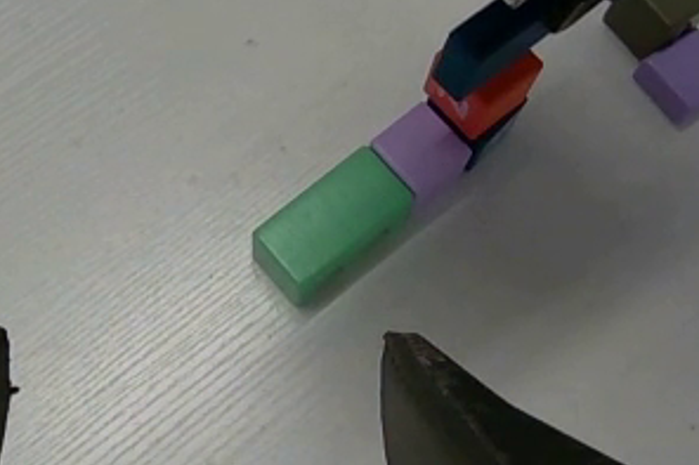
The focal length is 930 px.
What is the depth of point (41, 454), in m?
0.366
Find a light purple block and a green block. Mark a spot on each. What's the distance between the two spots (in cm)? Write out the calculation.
Light purple block: at (690, 74), depth ≈ 39.0 cm
Green block: at (360, 201), depth ≈ 36.2 cm
Offset across the image ≈ 15.5 cm
Depth offset = 39.0 − 36.2 = 2.8 cm
Total distance = √(offset across the image² + depth offset²) = √(15.5² + 2.8²) = 15.8 cm
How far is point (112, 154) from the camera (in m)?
0.404
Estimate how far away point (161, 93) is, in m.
0.412
